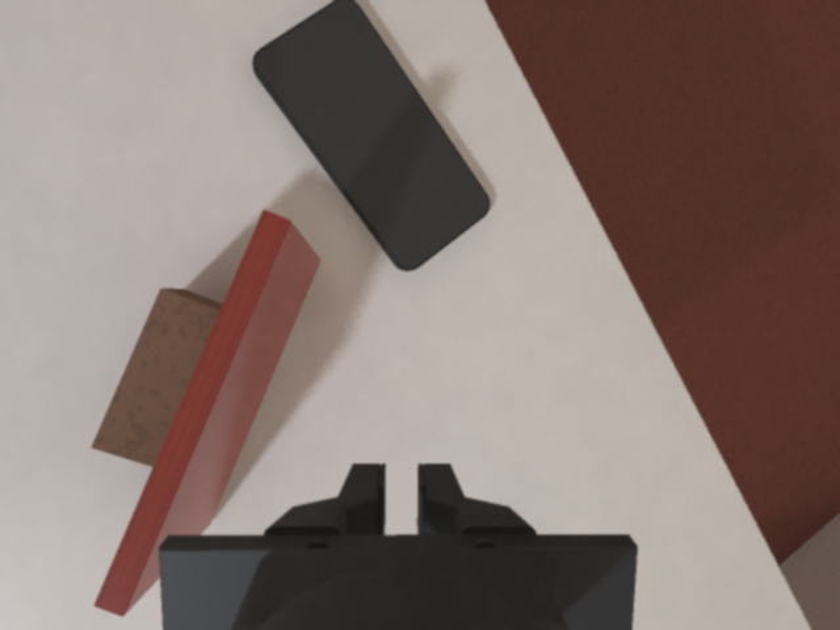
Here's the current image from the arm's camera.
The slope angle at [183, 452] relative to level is 11 deg.
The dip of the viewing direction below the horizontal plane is 75 deg.
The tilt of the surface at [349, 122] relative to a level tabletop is 0 deg.
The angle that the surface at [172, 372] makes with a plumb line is 90 deg.
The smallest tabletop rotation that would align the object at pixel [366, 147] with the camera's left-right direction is 53 deg.
